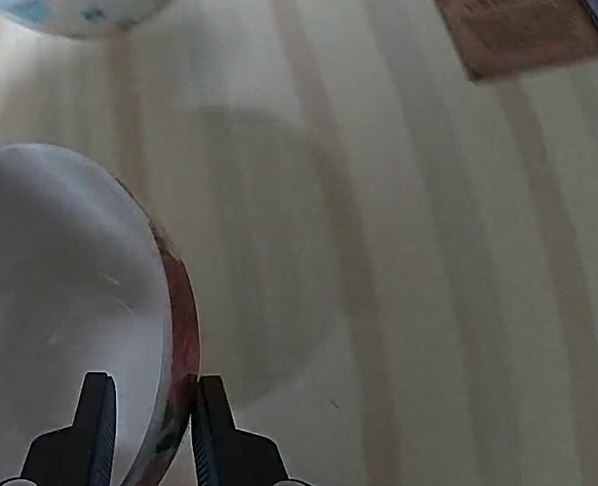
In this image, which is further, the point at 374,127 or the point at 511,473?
the point at 374,127

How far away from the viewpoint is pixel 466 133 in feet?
0.63

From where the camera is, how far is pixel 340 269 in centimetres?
19.2

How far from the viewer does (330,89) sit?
0.679ft

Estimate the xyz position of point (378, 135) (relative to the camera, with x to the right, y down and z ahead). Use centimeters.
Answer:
(3.1, -4.0, 19.9)

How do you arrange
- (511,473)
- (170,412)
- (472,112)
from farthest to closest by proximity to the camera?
(472,112), (511,473), (170,412)

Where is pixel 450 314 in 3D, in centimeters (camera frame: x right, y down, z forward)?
(5.4, 2.4, 18.0)

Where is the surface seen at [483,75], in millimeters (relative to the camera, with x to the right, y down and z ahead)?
(75, -63, 194)

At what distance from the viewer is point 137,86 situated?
22.8 cm

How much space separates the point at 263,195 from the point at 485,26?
0.382ft

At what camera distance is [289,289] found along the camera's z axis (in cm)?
19.4

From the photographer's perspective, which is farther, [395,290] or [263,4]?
[263,4]

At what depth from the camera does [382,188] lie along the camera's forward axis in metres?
0.19

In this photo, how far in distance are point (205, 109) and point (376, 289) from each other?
0.334 ft

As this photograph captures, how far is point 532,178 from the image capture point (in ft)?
0.60

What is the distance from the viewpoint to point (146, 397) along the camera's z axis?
0.14 metres

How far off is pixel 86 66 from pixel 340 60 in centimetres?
12.4

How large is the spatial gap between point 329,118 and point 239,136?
0.122 feet

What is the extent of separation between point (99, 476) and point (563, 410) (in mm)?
155

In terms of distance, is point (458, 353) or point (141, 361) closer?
point (141, 361)

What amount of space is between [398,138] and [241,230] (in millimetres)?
69

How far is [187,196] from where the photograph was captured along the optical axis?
0.21 meters

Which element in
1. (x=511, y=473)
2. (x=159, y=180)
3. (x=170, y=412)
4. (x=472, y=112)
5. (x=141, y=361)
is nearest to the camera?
(x=170, y=412)
